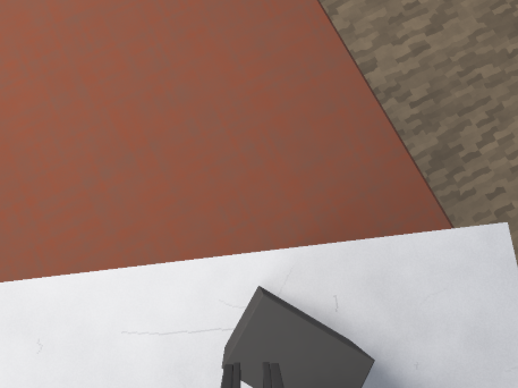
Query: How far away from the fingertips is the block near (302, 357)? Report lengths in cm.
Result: 3.8 cm
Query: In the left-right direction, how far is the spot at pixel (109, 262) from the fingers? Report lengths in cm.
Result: Left 7.0 cm
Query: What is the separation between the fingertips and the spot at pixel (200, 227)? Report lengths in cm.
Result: 9.6 cm
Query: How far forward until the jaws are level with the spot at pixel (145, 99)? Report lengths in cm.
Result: 10.0 cm
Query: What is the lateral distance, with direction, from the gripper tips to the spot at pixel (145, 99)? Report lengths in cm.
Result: Left 5.6 cm
